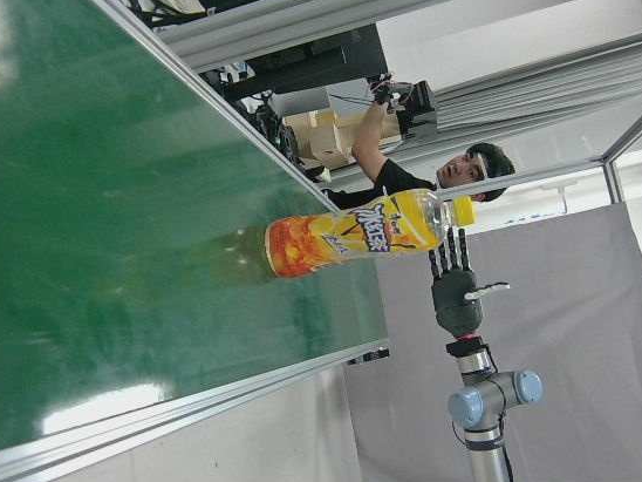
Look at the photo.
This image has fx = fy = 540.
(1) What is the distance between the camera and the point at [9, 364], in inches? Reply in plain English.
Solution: The distance between the lens and the point at [9, 364] is 8.7 in.
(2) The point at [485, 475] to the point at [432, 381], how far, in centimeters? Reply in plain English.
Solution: The vector from the point at [485, 475] to the point at [432, 381] has a length of 51.8 cm.
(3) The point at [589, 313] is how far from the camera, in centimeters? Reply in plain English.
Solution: The point at [589, 313] appears at a camera distance of 157.1 cm.
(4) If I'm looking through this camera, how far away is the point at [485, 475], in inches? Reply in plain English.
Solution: The depth of the point at [485, 475] is 44.8 in.
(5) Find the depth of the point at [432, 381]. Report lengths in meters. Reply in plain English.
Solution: The point at [432, 381] lies at roughly 1.653 m from the camera.
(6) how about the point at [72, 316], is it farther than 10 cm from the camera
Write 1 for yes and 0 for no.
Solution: 1
